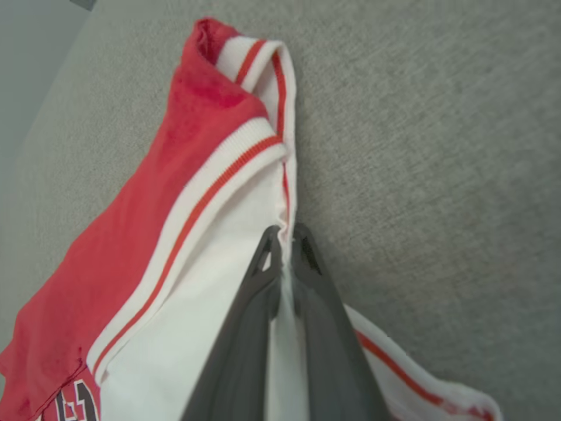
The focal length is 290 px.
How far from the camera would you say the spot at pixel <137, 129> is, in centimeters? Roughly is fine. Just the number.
15
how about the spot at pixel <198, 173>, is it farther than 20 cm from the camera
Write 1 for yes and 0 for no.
0
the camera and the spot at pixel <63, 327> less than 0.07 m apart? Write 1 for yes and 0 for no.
0
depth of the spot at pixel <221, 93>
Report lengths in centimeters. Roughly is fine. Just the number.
10
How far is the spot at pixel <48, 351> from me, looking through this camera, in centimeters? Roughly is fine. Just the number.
19
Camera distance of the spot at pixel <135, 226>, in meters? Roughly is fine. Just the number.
0.13
